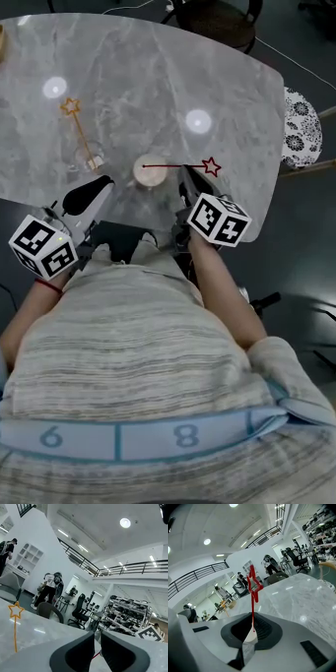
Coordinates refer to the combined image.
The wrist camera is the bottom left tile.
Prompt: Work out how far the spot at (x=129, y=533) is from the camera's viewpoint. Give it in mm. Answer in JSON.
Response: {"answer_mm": 3878}

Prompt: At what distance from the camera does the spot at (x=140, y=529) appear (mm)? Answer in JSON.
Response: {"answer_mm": 3143}

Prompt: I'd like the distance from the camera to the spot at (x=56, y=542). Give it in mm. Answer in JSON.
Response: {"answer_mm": 3454}

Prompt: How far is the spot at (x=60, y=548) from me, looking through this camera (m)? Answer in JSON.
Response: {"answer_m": 3.578}

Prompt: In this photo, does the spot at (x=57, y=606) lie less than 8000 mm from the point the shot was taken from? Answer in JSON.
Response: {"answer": true}

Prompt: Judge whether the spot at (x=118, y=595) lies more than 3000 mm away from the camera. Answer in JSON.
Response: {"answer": true}

